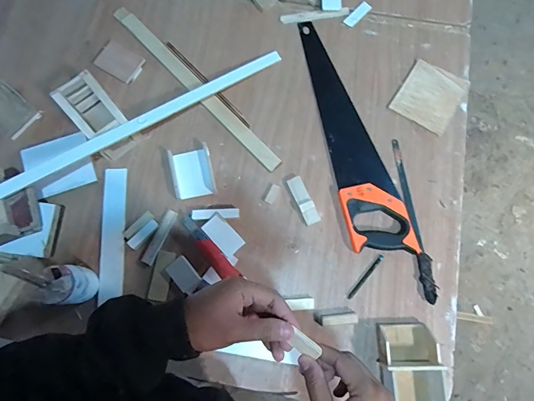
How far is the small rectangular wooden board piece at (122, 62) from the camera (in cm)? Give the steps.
Opposite edges: (100, 50), (139, 74)
Actual size parallel to the image plane ≈ 9.6 cm
Size in pixels = √((139 − 100)² + (74 − 50)²) = 46 px
Focal length ≈ 360 px
Depth = focal length × actual size ÷ size in pixels = 360 × 9.6 ÷ 46 = 75.1 cm
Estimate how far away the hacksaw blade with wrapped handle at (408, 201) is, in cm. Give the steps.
Opposite edges: (397, 139), (433, 305)
Actual size parallel to the image plane ≈ 31.8 cm
Size in pixels = √((433 − 397)² + (305 − 139)²) = 170 px
Depth = focal length × actual size ÷ size in pixels = 360 × 31.8 ÷ 170 = 67.3 cm
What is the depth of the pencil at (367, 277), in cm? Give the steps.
Opposite edges: (382, 254), (347, 299)
Actual size parallel to the image plane ≈ 10.4 cm
Size in pixels = √((382 − 347)² + (299 − 254)²) = 57 px
Depth = focal length × actual size ÷ size in pixels = 360 × 10.4 ÷ 57 = 65.7 cm
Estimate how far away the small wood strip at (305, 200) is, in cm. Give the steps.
Opposite edges: (291, 176), (314, 224)
Actual size parallel to the image plane ≈ 10.0 cm
Size in pixels = √((314 − 291)² + (224 − 176)²) = 53 px
Depth = focal length × actual size ÷ size in pixels = 360 × 10.0 ÷ 53 = 67.9 cm
